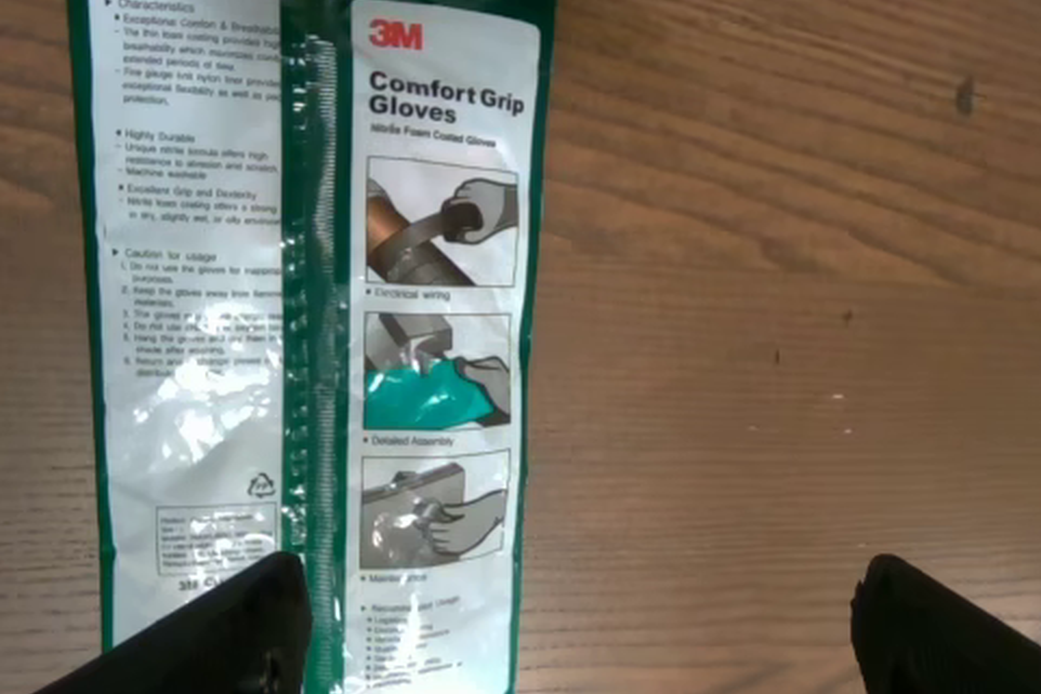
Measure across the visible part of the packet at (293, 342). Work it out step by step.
Actual size: about 13.2 cm
Edge pixels: (94, 342), (529, 342)
Size in pixels = 529 - 94 = 435 px
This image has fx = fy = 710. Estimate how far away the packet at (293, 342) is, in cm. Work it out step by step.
Distance from the camera = focal length * actual size / size in pixels = 710 * 13.2 / 435 = 21.5 cm
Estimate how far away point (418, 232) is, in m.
0.22
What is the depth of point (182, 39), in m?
0.20
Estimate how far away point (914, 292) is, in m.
0.32
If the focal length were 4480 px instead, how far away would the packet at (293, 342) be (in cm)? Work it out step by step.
Distance from the camera = focal length * actual size / size in pixels = 4480 * 13.2 / 435 = 135.9 cm
